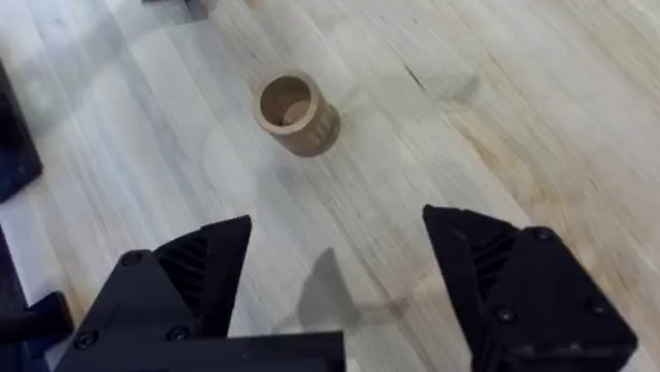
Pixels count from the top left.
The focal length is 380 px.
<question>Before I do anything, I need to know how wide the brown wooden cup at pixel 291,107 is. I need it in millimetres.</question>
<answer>roughly 53 millimetres</answer>
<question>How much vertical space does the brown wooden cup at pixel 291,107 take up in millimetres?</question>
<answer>roughly 59 millimetres</answer>
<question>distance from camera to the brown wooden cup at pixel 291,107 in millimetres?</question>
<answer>roughly 351 millimetres</answer>
